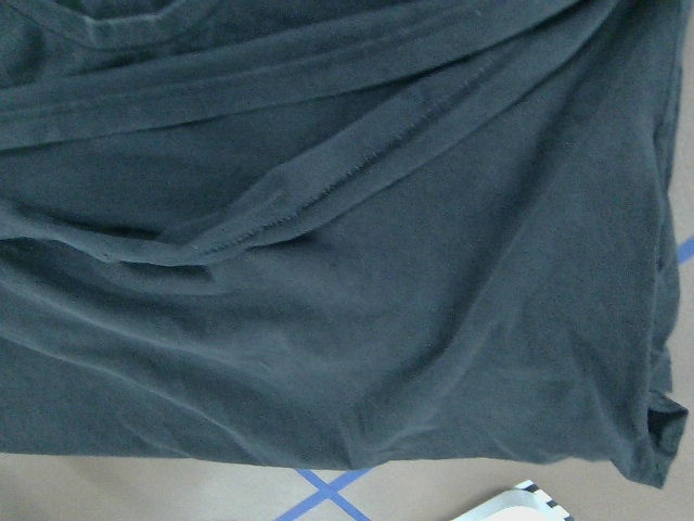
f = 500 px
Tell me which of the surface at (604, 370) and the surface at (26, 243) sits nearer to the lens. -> In this photo, of the surface at (604, 370) and the surface at (26, 243), the one closer to the camera is the surface at (604, 370).
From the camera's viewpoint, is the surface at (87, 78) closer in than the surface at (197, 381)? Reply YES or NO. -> YES
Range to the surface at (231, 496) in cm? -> The depth of the surface at (231, 496) is 41cm.
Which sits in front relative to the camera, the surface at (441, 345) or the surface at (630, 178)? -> Looking at the surface at (441, 345) and the surface at (630, 178), the camera sits closer to the surface at (630, 178).
